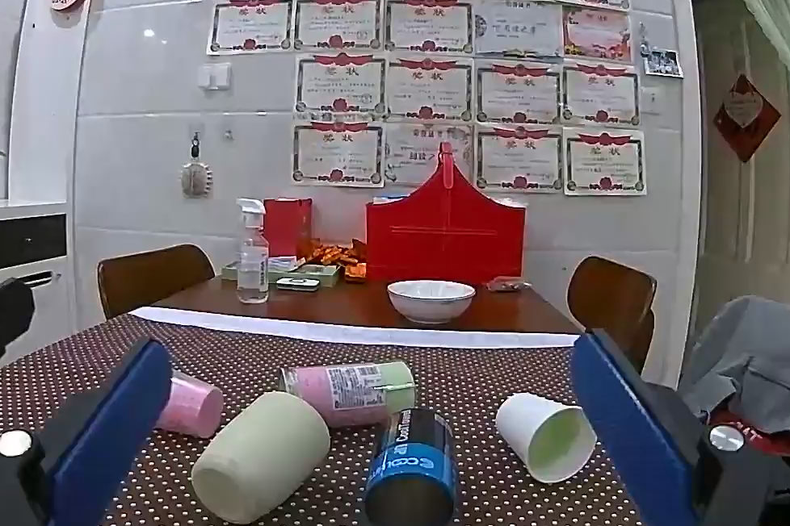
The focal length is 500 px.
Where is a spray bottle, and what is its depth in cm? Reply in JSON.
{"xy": [254, 251], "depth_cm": 102.5}
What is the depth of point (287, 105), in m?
1.51
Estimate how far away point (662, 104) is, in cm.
141.8
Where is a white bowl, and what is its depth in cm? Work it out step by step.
Location: (429, 302)
Edges: (392, 302), (471, 302)
Apparent span = 471 - 392 = 79 px
Physical span ≈ 14.7 cm
Distance = focal length * physical span / apparent span = 500 * 14.7 / 79 = 93.0 cm
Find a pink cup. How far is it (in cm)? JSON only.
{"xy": [195, 403], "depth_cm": 42.2}
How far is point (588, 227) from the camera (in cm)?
144.3
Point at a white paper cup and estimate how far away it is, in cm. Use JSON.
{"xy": [554, 440], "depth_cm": 39.1}
